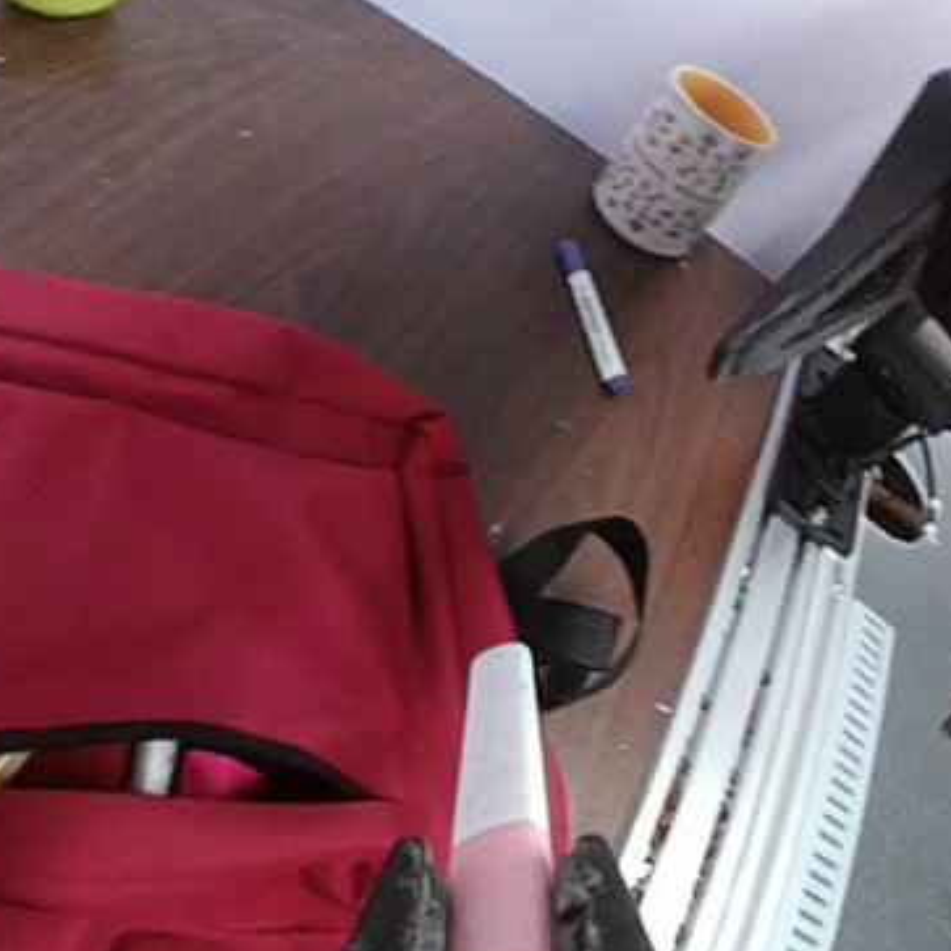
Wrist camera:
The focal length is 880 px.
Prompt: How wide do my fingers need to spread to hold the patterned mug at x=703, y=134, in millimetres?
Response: 83 millimetres

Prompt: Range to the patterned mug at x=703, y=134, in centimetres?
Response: 55.5 centimetres

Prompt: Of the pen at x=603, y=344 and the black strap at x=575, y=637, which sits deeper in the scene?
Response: the pen

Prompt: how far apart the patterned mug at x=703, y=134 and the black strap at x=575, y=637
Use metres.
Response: 0.360 metres

